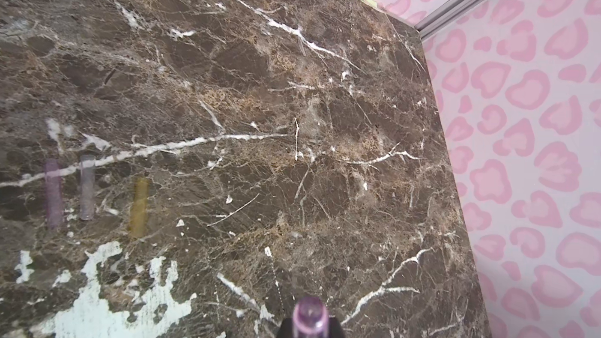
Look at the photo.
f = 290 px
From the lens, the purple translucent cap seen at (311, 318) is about 8.6 cm away.
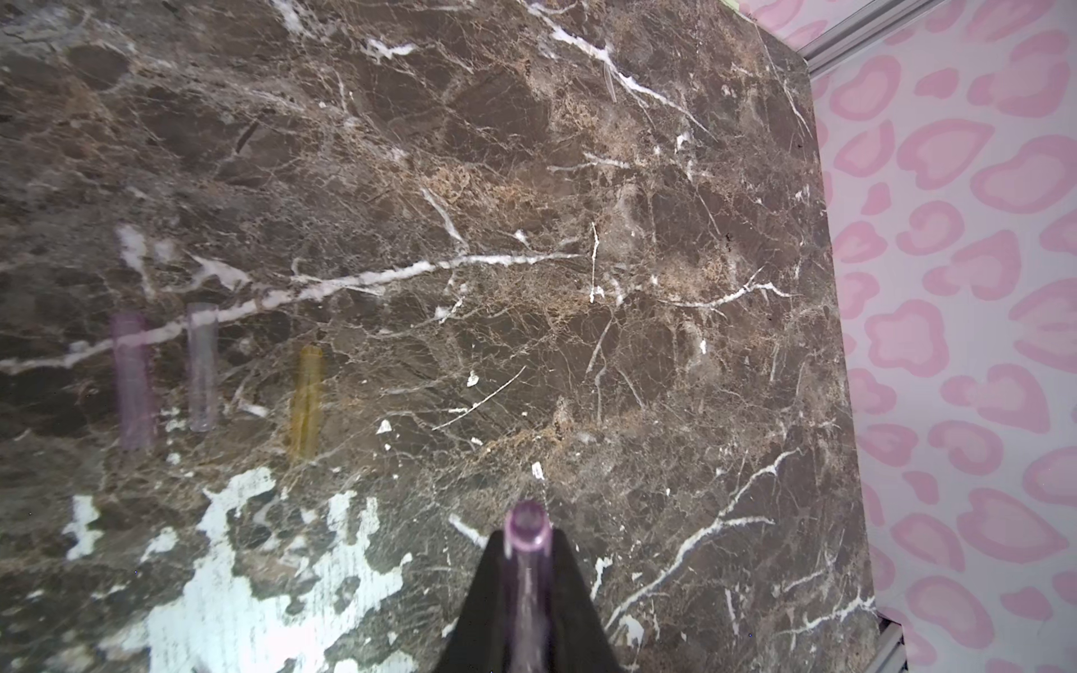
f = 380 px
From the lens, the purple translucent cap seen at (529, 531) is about 8.2 cm away.
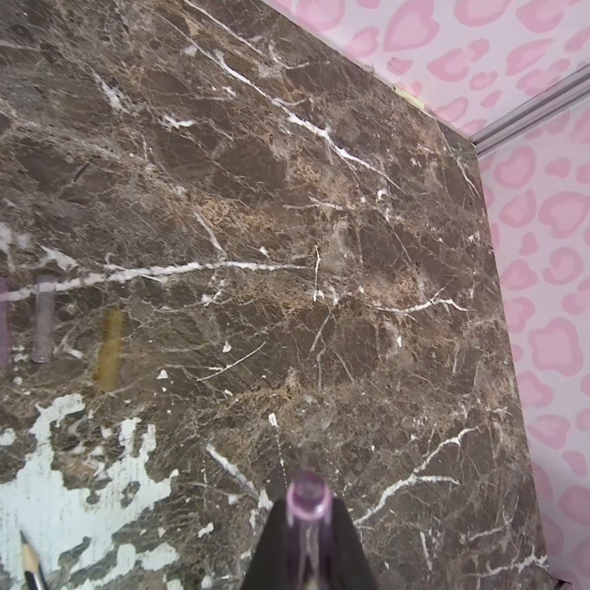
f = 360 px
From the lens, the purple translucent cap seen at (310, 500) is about 8.0 cm away.
